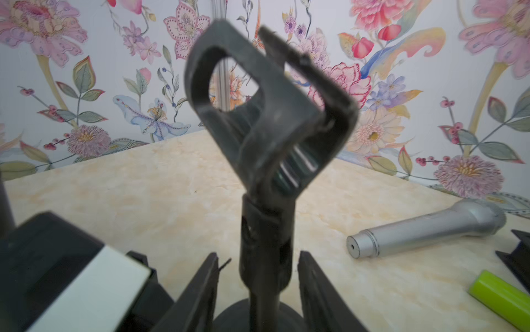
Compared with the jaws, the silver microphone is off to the right.
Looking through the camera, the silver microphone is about 25.5 cm away.
